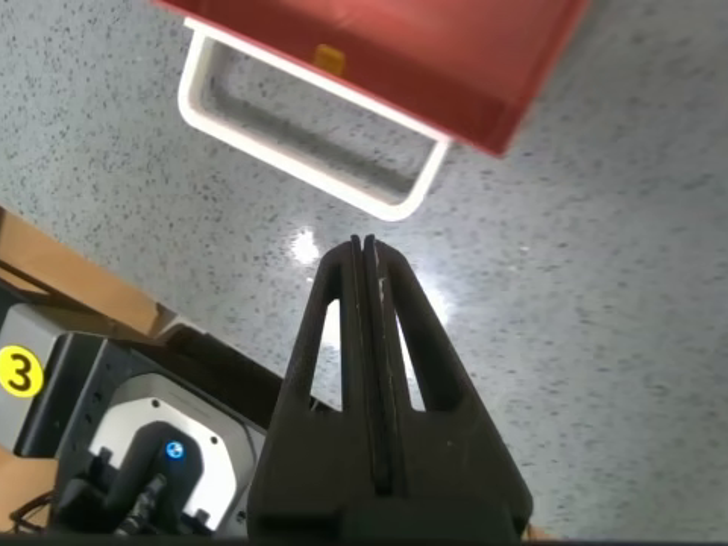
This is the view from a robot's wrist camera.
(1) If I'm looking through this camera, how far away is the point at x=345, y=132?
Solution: About 0.296 m from the camera.
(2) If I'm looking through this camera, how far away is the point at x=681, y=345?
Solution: About 0.294 m from the camera.
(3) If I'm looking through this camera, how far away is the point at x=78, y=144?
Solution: About 0.328 m from the camera.
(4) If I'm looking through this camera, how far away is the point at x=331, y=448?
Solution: About 0.076 m from the camera.
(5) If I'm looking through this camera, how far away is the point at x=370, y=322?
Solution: About 0.101 m from the camera.
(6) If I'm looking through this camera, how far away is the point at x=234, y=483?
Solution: About 0.416 m from the camera.
